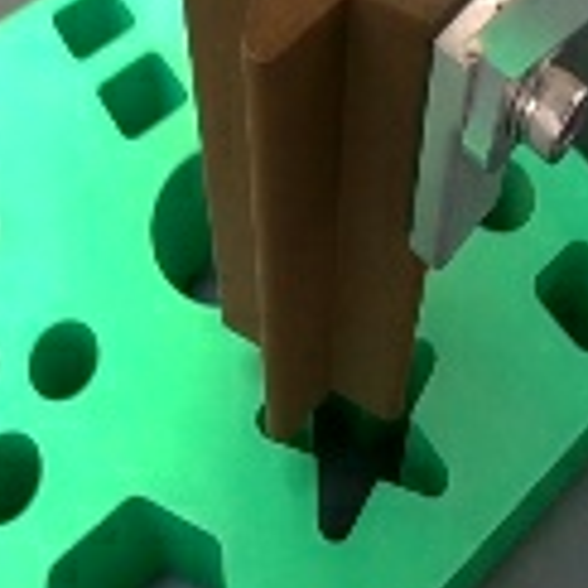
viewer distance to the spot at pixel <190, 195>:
27.7 cm
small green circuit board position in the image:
Not found
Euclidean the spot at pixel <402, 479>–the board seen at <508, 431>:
4.0 cm
